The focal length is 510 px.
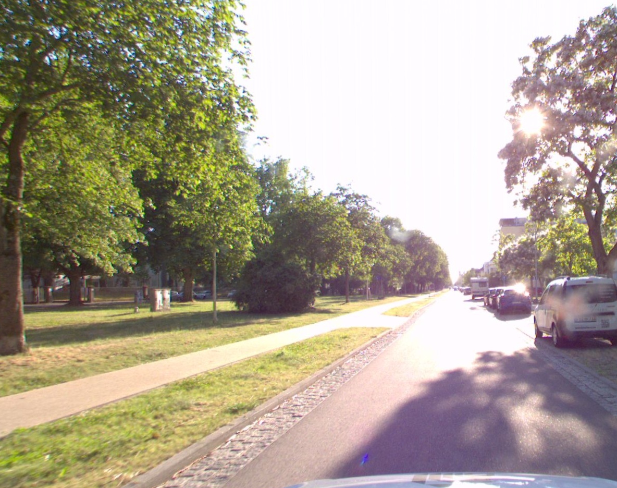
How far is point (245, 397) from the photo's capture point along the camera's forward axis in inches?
286

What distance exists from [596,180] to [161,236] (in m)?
35.4

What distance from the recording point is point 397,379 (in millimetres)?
8297

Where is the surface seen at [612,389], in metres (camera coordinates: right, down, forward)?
(4.39, 2.09, 6.42)

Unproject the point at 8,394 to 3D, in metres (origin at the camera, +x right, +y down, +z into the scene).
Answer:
(-3.92, 2.08, 8.17)

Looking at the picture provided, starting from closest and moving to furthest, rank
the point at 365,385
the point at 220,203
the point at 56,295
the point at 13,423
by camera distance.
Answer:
the point at 13,423 → the point at 365,385 → the point at 220,203 → the point at 56,295

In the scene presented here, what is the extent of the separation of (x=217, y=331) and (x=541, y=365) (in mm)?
10824

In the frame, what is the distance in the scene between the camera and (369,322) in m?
23.1

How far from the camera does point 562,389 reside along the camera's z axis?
6.66 meters

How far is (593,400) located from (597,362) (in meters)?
3.47

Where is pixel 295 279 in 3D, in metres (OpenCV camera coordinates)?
(-0.44, 1.83, 27.16)

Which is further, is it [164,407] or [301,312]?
[301,312]

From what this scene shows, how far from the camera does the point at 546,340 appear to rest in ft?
43.5

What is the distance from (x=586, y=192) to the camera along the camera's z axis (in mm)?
25754

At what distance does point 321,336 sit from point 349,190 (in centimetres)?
2545

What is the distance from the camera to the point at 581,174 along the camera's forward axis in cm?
2896

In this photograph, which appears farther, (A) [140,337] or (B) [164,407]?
(A) [140,337]

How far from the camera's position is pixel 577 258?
36212 mm

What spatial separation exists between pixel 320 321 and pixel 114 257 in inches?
477

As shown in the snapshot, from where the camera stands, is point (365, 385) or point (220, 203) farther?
point (220, 203)

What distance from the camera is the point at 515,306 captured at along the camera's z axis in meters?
25.7

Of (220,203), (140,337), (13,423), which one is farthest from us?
(220,203)

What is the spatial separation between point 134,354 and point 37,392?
3772 millimetres
